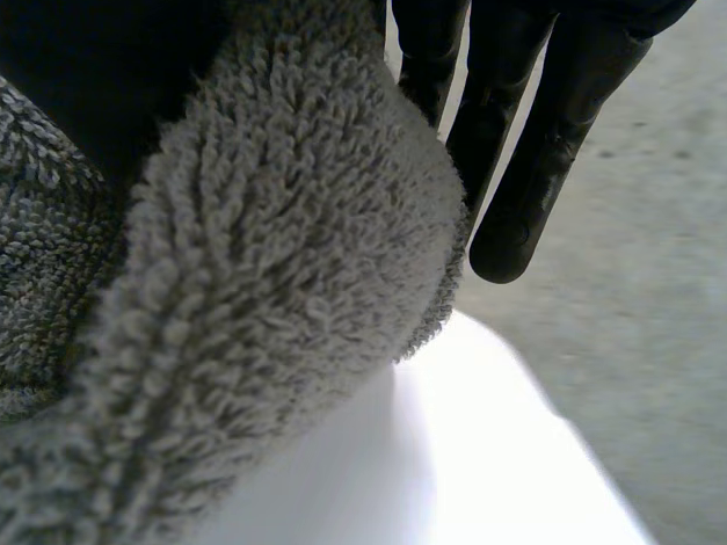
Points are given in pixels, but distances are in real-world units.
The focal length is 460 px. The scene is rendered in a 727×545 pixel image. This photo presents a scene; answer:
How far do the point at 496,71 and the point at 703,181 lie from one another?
1.452ft

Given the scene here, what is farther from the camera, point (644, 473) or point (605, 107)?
point (644, 473)

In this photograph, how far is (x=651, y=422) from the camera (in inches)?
20.29

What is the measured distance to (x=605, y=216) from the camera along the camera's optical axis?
461 mm

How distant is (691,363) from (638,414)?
0.08 m

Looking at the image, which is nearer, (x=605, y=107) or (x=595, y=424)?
(x=605, y=107)

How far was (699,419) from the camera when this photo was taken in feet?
1.68

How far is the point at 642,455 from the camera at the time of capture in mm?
526

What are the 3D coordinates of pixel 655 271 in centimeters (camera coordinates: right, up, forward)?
(30.2, 0.1, 47.2)

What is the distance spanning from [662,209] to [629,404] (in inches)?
8.57

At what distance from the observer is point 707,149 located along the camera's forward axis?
440 mm

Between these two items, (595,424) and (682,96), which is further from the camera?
(595,424)

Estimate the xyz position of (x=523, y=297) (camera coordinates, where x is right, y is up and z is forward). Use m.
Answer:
(0.170, -0.026, 0.486)

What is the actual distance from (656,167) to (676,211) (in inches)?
1.98

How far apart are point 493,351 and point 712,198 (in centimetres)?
27.4

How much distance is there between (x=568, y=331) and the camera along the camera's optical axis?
49.3 centimetres

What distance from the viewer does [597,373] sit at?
1.652 feet

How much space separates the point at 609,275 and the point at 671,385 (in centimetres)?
15.0

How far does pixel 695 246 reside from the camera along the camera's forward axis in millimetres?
464

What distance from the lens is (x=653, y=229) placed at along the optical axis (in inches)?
18.17

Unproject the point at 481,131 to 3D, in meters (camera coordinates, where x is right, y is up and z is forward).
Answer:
(0.034, 0.041, 0.133)
